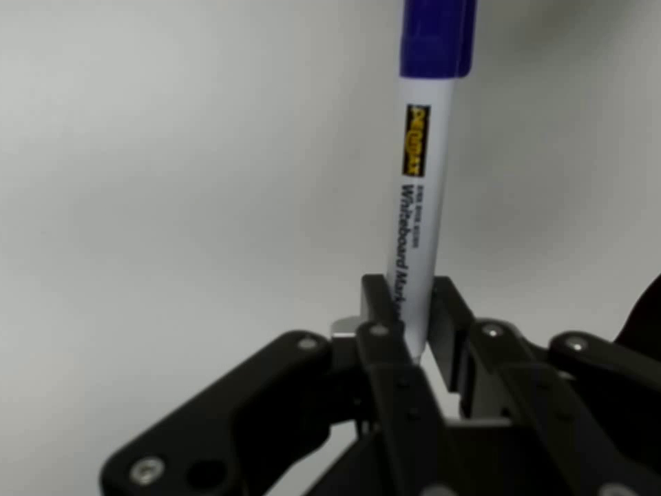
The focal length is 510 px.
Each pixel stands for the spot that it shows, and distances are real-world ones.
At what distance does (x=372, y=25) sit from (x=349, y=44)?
12 mm

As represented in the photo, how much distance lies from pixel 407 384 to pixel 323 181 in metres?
0.18

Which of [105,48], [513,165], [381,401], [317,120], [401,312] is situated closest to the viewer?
[381,401]

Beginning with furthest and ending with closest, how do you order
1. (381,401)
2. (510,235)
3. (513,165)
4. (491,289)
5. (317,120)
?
(491,289) → (510,235) → (513,165) → (317,120) → (381,401)

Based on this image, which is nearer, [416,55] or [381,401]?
[381,401]

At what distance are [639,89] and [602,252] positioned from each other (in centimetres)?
10.7

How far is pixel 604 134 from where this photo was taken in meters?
0.26

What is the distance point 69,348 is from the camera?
1.128ft

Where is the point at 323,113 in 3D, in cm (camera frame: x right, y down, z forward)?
(-0.3, -6.5, 24.3)

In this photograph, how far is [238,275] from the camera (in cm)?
31.0

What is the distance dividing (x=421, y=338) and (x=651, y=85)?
7.33 inches

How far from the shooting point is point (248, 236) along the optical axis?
289mm

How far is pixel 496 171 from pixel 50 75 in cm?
22.1

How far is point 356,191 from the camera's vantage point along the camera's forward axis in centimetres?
27.5

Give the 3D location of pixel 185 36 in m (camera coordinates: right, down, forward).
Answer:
(-0.062, -0.090, 0.215)

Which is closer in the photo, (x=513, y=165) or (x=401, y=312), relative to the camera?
(x=401, y=312)

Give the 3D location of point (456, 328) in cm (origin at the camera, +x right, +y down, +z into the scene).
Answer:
(3.4, 2.2, 13.7)

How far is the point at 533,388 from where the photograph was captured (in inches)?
3.85

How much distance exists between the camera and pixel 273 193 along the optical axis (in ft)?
0.89

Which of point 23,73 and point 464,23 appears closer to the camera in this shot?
point 464,23

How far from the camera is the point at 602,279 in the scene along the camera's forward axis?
1.096 feet

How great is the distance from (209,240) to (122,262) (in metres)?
0.06

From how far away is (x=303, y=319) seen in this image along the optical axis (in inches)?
13.42
